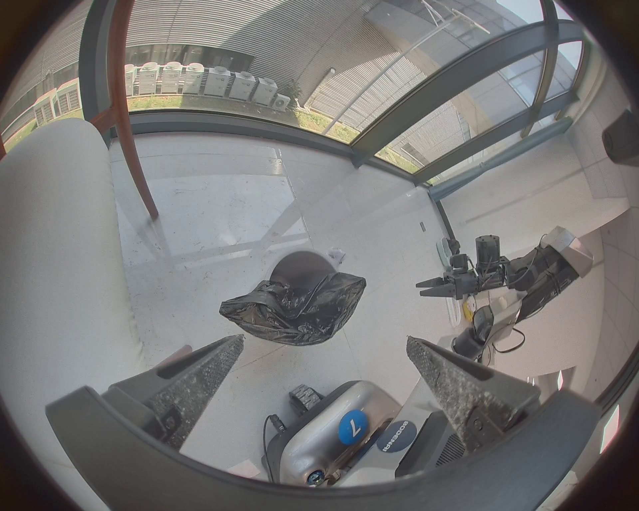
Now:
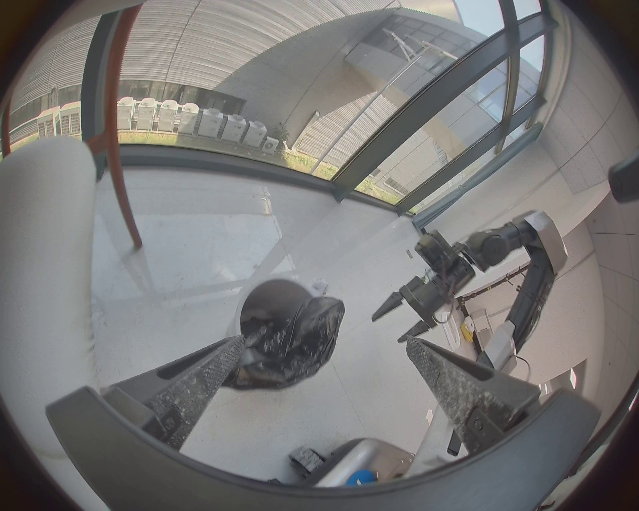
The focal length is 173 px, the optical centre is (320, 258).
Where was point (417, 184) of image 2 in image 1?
[436, 155]
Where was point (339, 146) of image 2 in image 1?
[356, 107]
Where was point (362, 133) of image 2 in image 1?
[382, 95]
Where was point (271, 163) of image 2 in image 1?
[283, 124]
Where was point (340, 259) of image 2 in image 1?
[354, 226]
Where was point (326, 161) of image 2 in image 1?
[341, 121]
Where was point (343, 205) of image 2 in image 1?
[361, 171]
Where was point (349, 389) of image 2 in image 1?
[356, 352]
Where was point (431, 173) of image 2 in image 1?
[452, 143]
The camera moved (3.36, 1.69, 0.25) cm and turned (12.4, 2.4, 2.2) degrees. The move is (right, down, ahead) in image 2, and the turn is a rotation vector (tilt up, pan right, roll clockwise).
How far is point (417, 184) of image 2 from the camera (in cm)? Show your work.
Match in image 1: (436, 155)
Lens distortion: too large to triangulate
Estimated depth ~ 208.8 cm
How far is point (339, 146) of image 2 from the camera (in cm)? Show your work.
Match in image 1: (356, 107)
Lens distortion: too large to triangulate
Estimated depth ~ 103.7 cm
